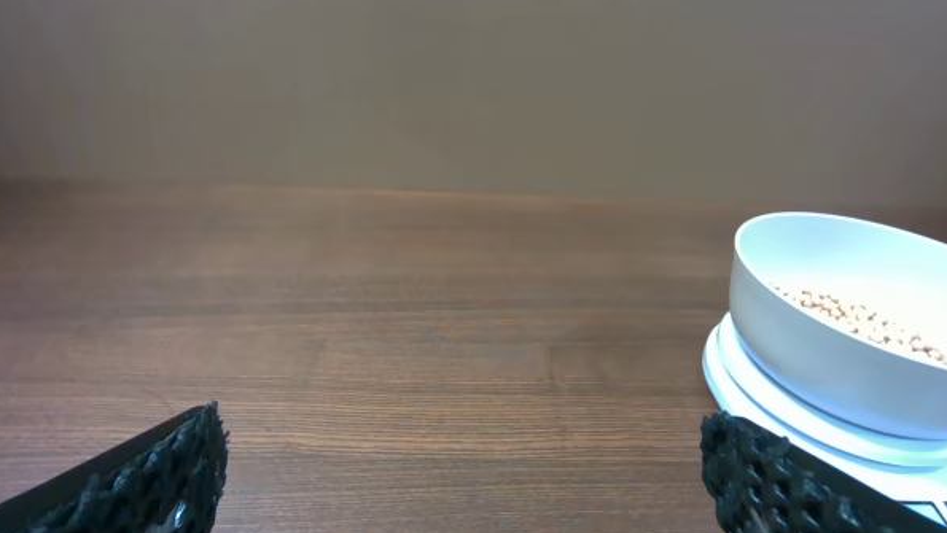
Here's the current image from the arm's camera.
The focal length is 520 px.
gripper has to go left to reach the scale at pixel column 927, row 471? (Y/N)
N.
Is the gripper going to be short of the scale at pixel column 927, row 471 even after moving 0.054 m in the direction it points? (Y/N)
Y.
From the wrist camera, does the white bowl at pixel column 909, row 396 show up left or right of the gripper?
right
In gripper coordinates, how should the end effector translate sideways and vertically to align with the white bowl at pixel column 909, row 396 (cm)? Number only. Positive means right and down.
20, 9
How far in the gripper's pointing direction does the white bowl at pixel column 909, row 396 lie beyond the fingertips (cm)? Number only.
12
